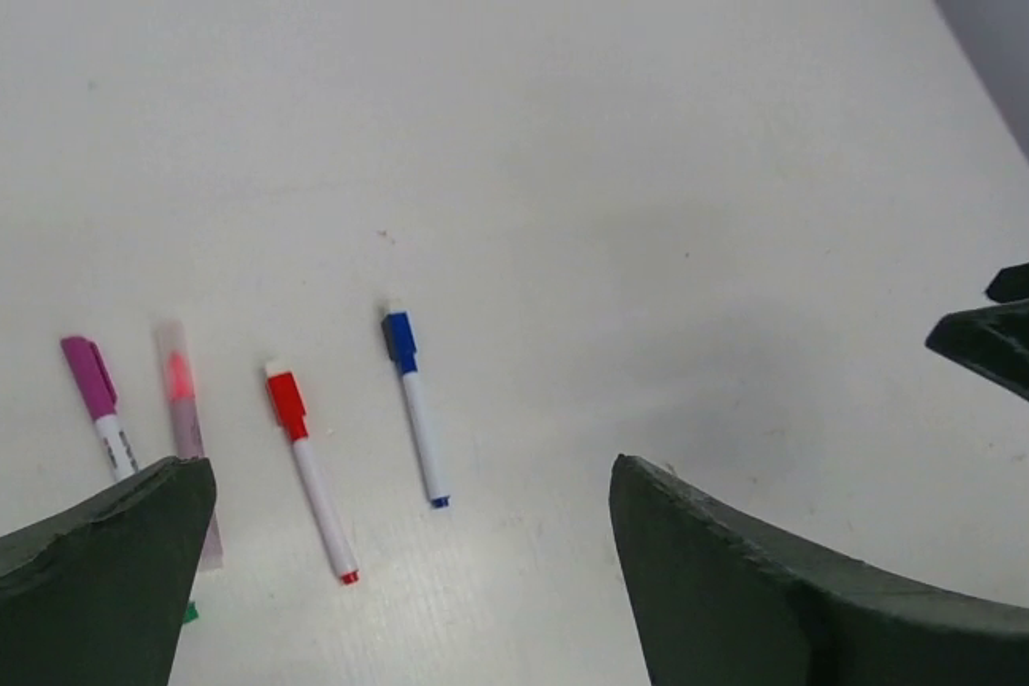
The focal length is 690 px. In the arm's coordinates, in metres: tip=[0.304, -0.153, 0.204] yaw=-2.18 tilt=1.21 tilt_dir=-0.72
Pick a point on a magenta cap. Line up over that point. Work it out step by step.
Magenta cap: pixel (80, 350)
Where the gripper would land: (296, 546)
Error right in the picture ≈ -0.105 m
Error up in the picture ≈ 0.084 m
Picture right, in the arm's axes = (cos(yaw), sin(yaw)) = (cos(-2.18), sin(-2.18)) = (-0.572, -0.820)
Picture up, in the arm's axes = (-sin(yaw), cos(yaw)) = (0.820, -0.572)
Move = error right × picture right + error up × picture up = -0.105 × (-0.572, -0.820) + 0.084 × (0.820, -0.572) = (0.129, 0.038) m
Target = tip + move = (0.304, -0.153) + (0.129, 0.038) = (0.433, -0.115) m
Length of the move = √(0.129² + 0.038²) = 0.134 m
Already lined up (within 0.02 m)? 0.134 ≥ 0.02, so no
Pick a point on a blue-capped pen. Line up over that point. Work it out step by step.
Blue-capped pen: pixel (397, 332)
Where the gripper would land: (296, 546)
Error right in the picture ≈ 0.045 m
Error up in the picture ≈ 0.110 m
Picture right, in the arm's axes = (cos(yaw), sin(yaw)) = (cos(-2.18), sin(-2.18)) = (-0.572, -0.820)
Picture up, in the arm's axes = (-sin(yaw), cos(yaw)) = (0.820, -0.572)
Move = error right × picture right + error up × picture up = 0.045 × (-0.572, -0.820) + 0.110 × (0.820, -0.572) = (0.064, -0.100) m
Target = tip + move = (0.304, -0.153) + (0.064, -0.100) = (0.368, -0.253) m
Length of the move = √(0.064² + (-0.100)²) = 0.119 m
Already lined up (within 0.02 m)? 0.119 ≥ 0.02, so no
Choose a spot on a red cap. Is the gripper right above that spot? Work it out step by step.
Red cap: pixel (289, 412)
Where the gripper would land: (296, 546)
Error right in the picture ≈ -0.007 m
Error up in the picture ≈ 0.063 m
Picture right, in the arm's axes = (cos(yaw), sin(yaw)) = (cos(-2.18), sin(-2.18)) = (-0.572, -0.820)
Picture up, in the arm's axes = (-sin(yaw), cos(yaw)) = (0.820, -0.572)
Move = error right × picture right + error up × picture up = -0.007 × (-0.572, -0.820) + 0.063 × (0.820, -0.572) = (0.056, -0.030) m
Target = tip + move = (0.304, -0.153) + (0.056, -0.030) = (0.360, -0.183) m
Length of the move = √(0.056² + (-0.030)²) = 0.064 m
Lined up (within 0.02 m)? 0.064 ≥ 0.02, so no
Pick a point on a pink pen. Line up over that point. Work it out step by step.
Pink pen: pixel (178, 377)
Where the gripper would land: (296, 546)
Error right in the picture ≈ -0.060 m
Error up in the picture ≈ 0.076 m
Picture right, in the arm's axes = (cos(yaw), sin(yaw)) = (cos(-2.18), sin(-2.18)) = (-0.572, -0.820)
Picture up, in the arm's axes = (-sin(yaw), cos(yaw)) = (0.820, -0.572)
Move = error right × picture right + error up × picture up = -0.060 × (-0.572, -0.820) + 0.076 × (0.820, -0.572) = (0.097, 0.006) m
Target = tip + move = (0.304, -0.153) + (0.097, 0.006) = (0.401, -0.147) m
Length of the move = √(0.097² + 0.006²) = 0.097 m
Already lined up (within 0.02 m)? 0.097 ≥ 0.02, so no
